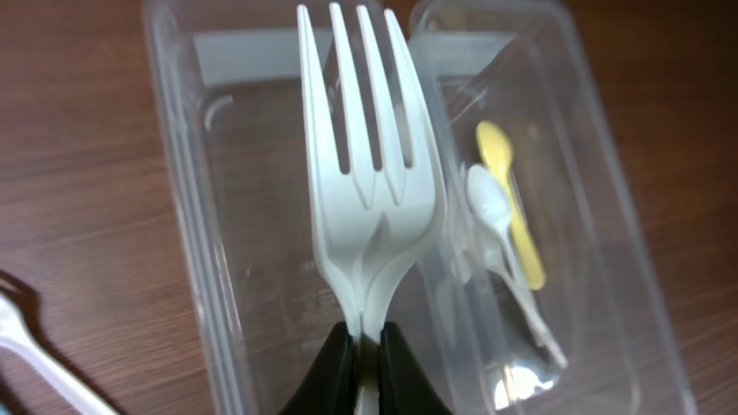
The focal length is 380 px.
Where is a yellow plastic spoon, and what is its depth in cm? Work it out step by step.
Pixel: (496, 148)
Endpoints: (485, 121), (544, 283)
Size in pixels = sqrt((544 - 485)^2 + (283 - 121)^2) = 172 px
Physical size ≈ 15.8 cm
Depth = focal length * physical size / size in pixels = 380 * 15.8 / 172 = 34.9 cm
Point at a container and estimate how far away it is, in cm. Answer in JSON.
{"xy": [496, 50], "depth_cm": 31.8}
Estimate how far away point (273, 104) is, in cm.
30.2
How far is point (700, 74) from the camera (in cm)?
48.1
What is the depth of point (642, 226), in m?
0.40
